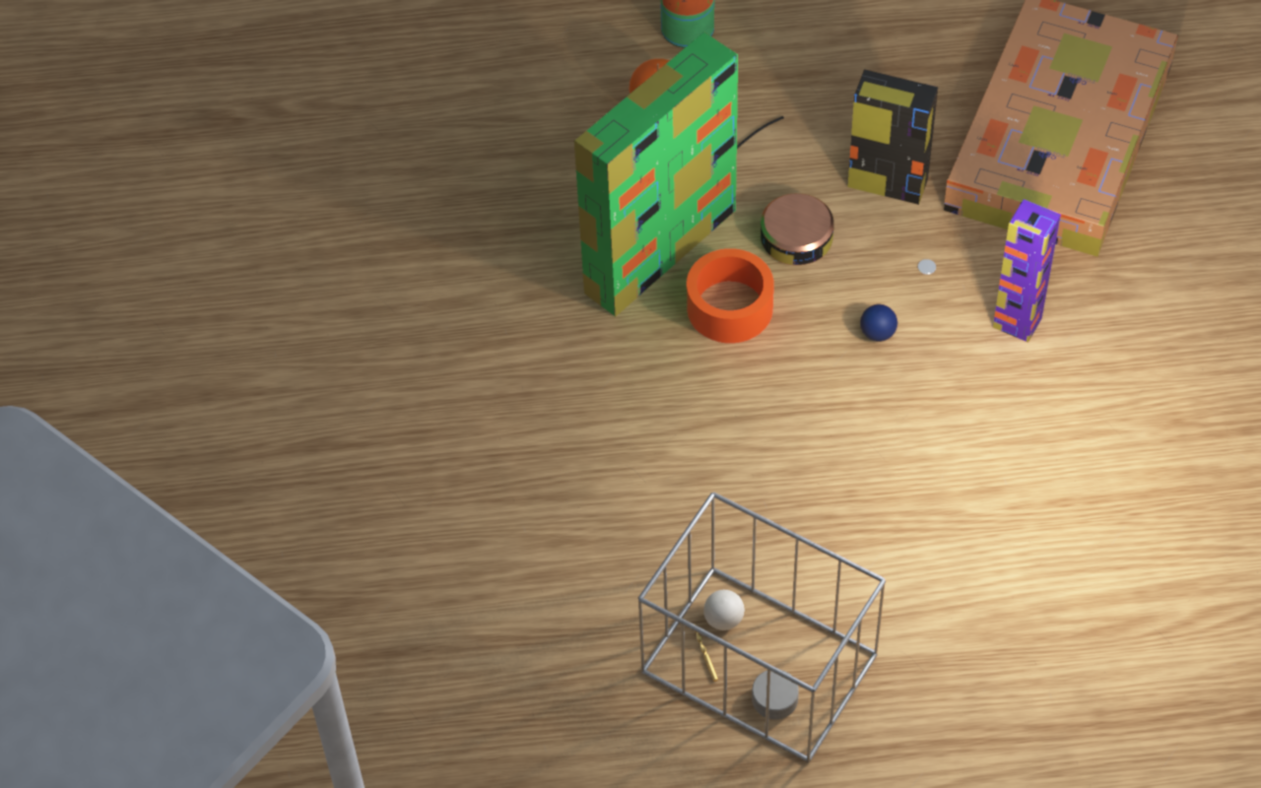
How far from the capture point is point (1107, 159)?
307.3 centimetres

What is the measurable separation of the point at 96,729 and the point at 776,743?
775 millimetres

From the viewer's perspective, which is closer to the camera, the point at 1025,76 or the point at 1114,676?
the point at 1114,676

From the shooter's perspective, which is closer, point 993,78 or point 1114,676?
point 1114,676

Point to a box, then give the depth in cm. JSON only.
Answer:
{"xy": [657, 172], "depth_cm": 290.6}

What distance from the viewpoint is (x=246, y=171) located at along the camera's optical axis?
3171 millimetres

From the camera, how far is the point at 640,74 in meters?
3.161

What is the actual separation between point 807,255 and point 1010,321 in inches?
9.71

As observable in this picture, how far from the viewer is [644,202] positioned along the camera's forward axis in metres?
2.924

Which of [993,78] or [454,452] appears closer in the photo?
[454,452]

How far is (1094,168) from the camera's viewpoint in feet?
10.058

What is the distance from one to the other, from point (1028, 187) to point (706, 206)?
1.218 feet

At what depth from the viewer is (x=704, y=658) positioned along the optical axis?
2.786 metres

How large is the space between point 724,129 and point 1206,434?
0.634 m

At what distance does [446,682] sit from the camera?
2783 millimetres

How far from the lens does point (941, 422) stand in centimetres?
294.8

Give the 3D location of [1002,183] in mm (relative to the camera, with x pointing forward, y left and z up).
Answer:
(3057, -430, 243)

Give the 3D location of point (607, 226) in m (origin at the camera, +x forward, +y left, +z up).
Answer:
(2.901, 0.025, 0.184)
